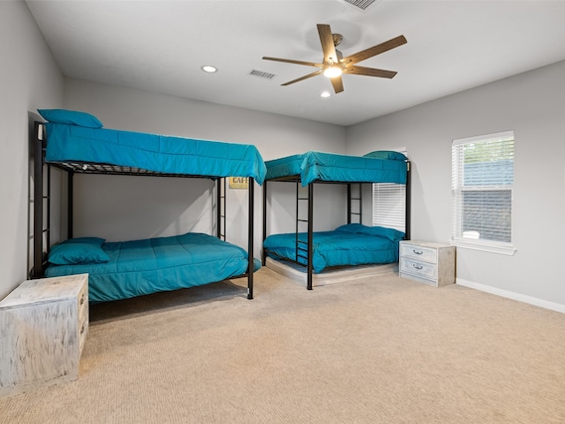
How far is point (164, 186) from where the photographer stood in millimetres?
4254

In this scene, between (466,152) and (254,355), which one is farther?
(466,152)

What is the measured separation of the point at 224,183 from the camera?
461cm

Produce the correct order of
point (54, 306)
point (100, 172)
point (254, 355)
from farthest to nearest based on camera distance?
point (100, 172), point (254, 355), point (54, 306)

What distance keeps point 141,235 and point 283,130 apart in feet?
9.58

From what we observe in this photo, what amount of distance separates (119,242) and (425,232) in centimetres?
438

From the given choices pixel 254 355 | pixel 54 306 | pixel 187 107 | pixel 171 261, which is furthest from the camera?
pixel 187 107

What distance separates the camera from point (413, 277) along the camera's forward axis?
4221 mm

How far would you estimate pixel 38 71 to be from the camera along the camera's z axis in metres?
2.57

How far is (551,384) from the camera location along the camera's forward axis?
1.89 metres

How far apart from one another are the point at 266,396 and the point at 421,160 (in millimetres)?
4102

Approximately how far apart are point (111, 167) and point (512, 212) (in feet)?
15.4

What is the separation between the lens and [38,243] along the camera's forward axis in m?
2.42

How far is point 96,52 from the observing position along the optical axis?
3006mm

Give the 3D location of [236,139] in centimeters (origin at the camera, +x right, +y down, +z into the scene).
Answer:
(-75, -119, 482)

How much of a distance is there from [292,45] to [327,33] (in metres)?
0.74

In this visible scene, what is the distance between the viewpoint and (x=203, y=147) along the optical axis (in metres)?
2.97

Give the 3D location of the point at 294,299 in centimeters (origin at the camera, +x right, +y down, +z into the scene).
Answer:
(14, 101, 343)

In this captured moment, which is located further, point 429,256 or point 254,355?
point 429,256

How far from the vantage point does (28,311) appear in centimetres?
176

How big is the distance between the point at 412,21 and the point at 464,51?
33.9 inches

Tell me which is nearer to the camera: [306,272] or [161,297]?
[161,297]

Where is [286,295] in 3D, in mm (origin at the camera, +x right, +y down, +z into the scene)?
(45, 1007, 3563)
